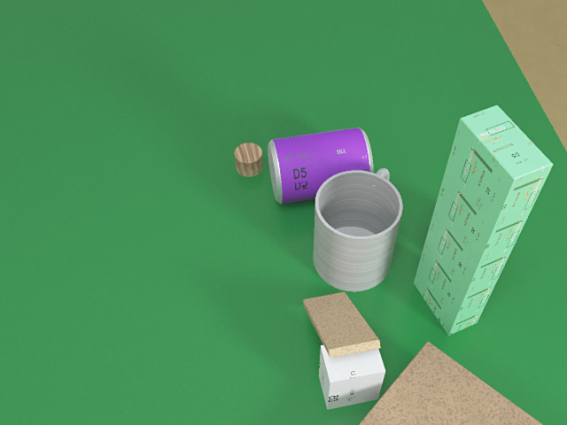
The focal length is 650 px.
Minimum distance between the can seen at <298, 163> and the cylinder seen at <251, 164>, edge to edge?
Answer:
Approx. 1.0 centimeters.
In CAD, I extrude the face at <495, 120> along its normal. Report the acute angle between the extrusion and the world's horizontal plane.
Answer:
Approx. 90 degrees.
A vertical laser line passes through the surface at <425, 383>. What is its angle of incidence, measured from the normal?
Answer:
Approx. 0 degrees.
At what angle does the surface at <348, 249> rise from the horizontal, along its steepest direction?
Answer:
Approx. 90 degrees.
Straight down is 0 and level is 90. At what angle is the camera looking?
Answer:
Approx. 37 degrees.
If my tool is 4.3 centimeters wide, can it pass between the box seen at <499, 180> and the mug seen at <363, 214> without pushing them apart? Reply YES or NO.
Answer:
NO.
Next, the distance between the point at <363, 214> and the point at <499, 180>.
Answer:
Approx. 24.8 centimeters.
